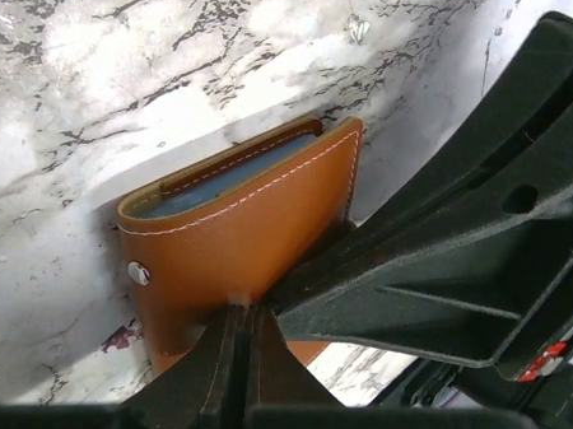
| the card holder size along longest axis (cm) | 8.2 |
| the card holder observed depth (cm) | 12.5 |
